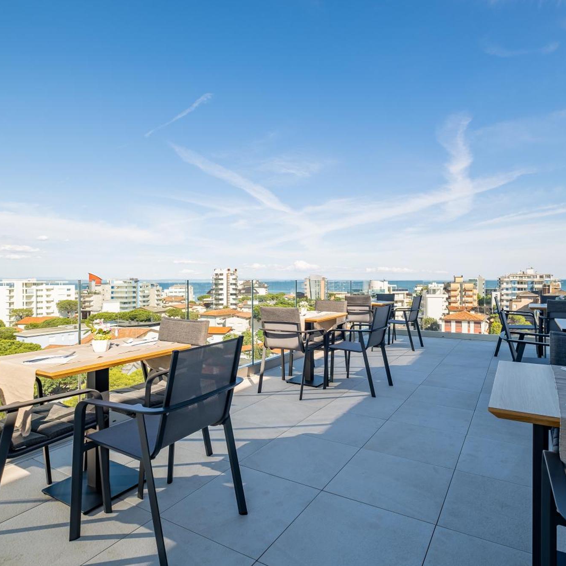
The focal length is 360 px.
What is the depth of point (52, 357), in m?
2.127
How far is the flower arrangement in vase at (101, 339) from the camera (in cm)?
236.9
